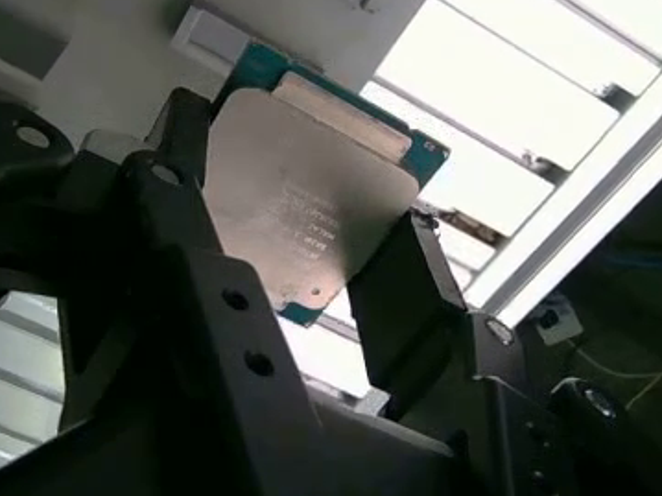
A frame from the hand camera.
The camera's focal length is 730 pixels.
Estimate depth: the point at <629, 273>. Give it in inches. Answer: 53.5 in
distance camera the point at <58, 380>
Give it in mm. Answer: 377 mm
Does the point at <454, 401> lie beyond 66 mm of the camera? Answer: yes
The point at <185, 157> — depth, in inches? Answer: 4.5 in
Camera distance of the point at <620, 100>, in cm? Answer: 31.0 cm
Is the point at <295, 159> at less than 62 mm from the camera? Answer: no
